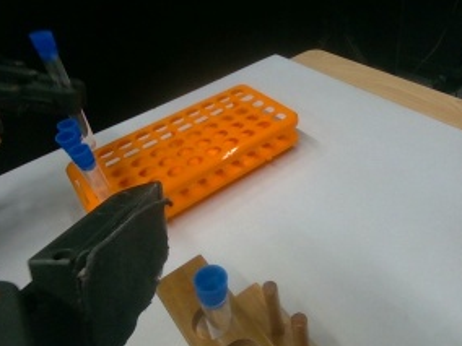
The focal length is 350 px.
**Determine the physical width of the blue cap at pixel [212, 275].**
about 15 mm

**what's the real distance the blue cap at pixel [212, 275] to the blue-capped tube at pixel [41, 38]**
about 257 mm

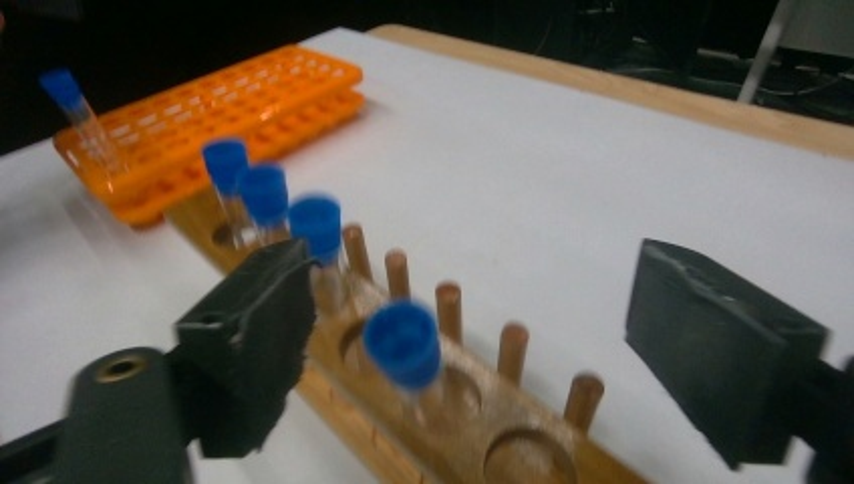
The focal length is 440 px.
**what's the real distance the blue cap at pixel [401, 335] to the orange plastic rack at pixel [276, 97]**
about 347 mm

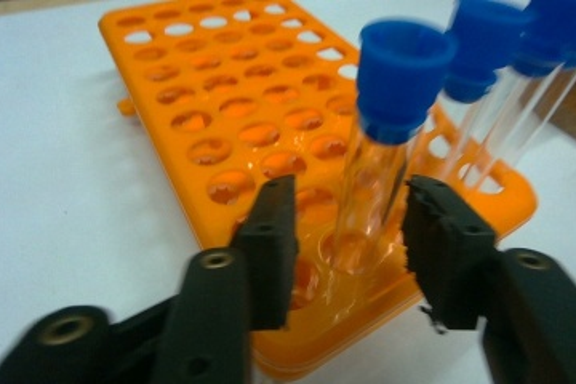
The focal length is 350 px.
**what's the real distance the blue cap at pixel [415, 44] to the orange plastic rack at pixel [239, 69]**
about 142 mm

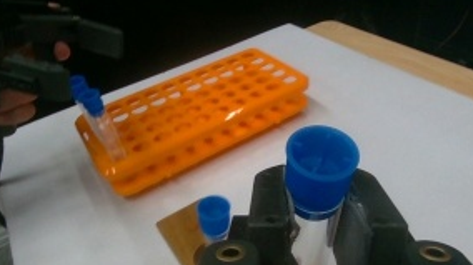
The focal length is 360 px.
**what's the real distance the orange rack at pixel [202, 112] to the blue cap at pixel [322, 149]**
about 330 mm

